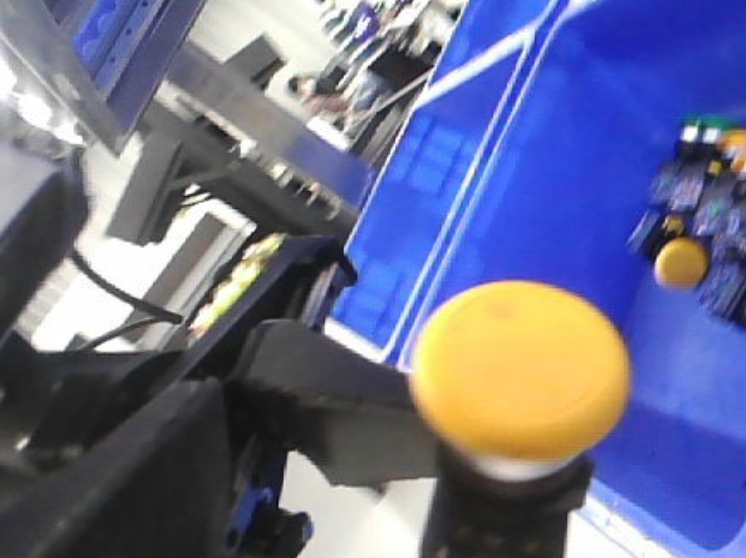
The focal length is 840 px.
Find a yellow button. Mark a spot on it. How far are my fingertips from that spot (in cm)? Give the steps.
Where the fingertips would meet: pixel (495, 433), depth ≈ 11.7 cm
Yellow button: pixel (519, 368), depth ≈ 14.4 cm
Ahead = object depth − fingertip depth = 14.4 − 11.7 = 2.7 cm
Right of the fingertips ≈ 0.5 cm
Down from the fingertips ≈ -0.4 cm
Total distance = √(ahead² + right² + down²) = √(2.7² + 0.5² + (-0.4)²) = 2.8 cm
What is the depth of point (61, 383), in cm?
20.1
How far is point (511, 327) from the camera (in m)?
0.15
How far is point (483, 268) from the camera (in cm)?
64.3
